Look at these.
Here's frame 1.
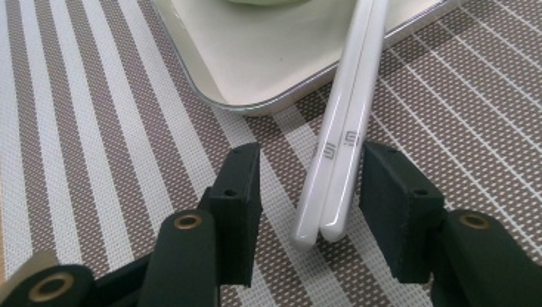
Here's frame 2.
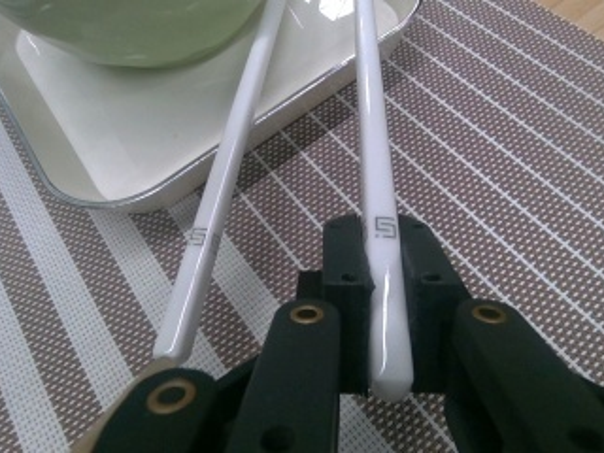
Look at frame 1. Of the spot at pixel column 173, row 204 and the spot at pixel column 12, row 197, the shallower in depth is the spot at pixel column 173, row 204.
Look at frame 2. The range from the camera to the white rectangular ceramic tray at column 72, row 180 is 14.3 centimetres.
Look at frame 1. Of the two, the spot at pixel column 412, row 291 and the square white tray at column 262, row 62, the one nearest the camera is the spot at pixel column 412, row 291.
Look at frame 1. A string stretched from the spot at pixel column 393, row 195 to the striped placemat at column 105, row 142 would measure 14.3 centimetres.
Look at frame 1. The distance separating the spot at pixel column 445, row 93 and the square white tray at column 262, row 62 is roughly 8.2 centimetres.
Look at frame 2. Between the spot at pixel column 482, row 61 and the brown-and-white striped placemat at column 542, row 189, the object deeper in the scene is the spot at pixel column 482, row 61.
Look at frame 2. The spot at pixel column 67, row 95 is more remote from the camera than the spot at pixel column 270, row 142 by 2.4 centimetres.
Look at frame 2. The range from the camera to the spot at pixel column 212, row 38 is 15.1 centimetres.
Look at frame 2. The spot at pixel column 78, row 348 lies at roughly 12.8 centimetres from the camera.
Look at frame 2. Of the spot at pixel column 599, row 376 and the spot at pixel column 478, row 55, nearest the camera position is the spot at pixel column 599, row 376.
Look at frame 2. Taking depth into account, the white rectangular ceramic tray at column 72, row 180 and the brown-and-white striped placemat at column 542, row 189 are 15.4 centimetres apart.
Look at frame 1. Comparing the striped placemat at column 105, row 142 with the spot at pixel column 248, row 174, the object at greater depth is the striped placemat at column 105, row 142.
